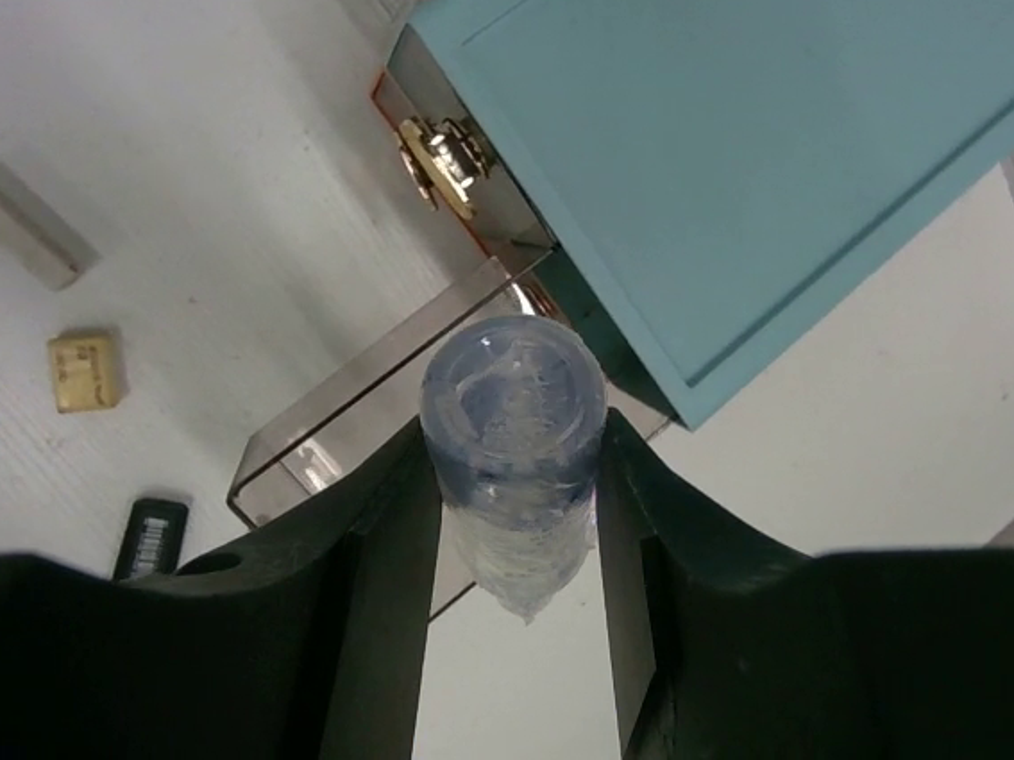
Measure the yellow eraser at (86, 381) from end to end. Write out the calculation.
True size ~ 3.3 cm
Edge pixels: (81, 335), (90, 409)
Size in the image = sqrt((90 - 81)**2 + (409 - 335)**2) = 75 px
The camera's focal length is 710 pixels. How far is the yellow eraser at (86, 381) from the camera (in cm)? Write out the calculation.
Depth = focal length * true size / size in the image = 710 * 3.3 / 75 = 31.2 cm
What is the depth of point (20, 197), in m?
0.299
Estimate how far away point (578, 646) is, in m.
0.418
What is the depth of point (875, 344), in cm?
45.4
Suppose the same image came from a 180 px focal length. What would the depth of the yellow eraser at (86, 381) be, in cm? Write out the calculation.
Depth = focal length * true size / size in the image = 180 * 3.3 / 75 = 7.9 cm
